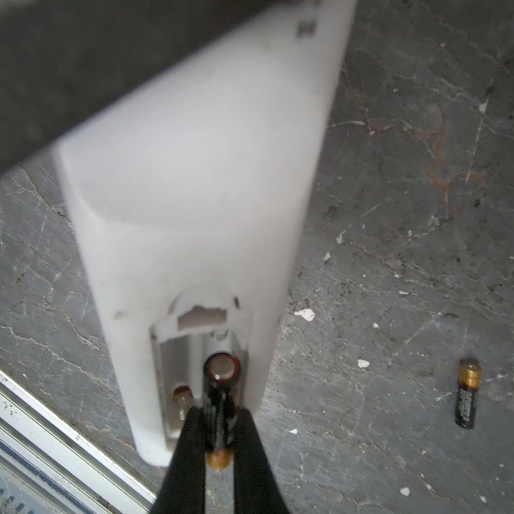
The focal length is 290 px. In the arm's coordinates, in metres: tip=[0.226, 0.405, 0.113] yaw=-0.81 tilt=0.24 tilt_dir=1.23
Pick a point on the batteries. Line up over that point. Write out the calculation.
Batteries: pixel (220, 401)
Spot straight below the gripper: (236, 296)
Gap right in the image ≈ 0.001 m
Gap up in the image ≈ 0.017 m (measured parallel to the ground, though from here the point appears below the landing spot)
Image right, in the arm's axes = (cos(yaw), sin(yaw)) = (cos(-0.81), sin(-0.81)) = (0.689, -0.724)
Image up, in the arm's axes = (-sin(yaw), cos(yaw)) = (0.724, 0.689)
Move = gap right × image right + gap up × image up = 0.001 × (0.689, -0.724) + 0.017 × (0.724, 0.689) = (0.013, 0.011) m
Goal = tip + move = (0.226, 0.405) + (0.013, 0.011) = (0.239, 0.416) m
Length of the move = √(0.013² + 0.011²) = 0.017 m
Lined up before the move (within 0.02 m)? 0.017 < 0.02, so yes
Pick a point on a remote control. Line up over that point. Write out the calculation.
Remote control: pixel (193, 200)
Spot straight below the gripper: (236, 296)
Gap right in the image ≈ -0.002 m
Gap up in the image ≈ 0.069 m
Image right, in the arm's axes = (cos(yaw), sin(yaw)) = (cos(-0.81), sin(-0.81)) = (0.689, -0.724)
Image up, in the arm's axes = (-sin(yaw), cos(yaw)) = (0.724, 0.689)
Move = gap right × image right + gap up × image up = -0.002 × (0.689, -0.724) + 0.069 × (0.724, 0.689) = (0.049, 0.049) m
Goal = tip + move = (0.226, 0.405) + (0.049, 0.049) = (0.275, 0.454) m
Length of the move = √(0.049² + 0.049²) = 0.069 m
Lined up before the move (within 0.02 m)? 0.069 ≥ 0.02, so no
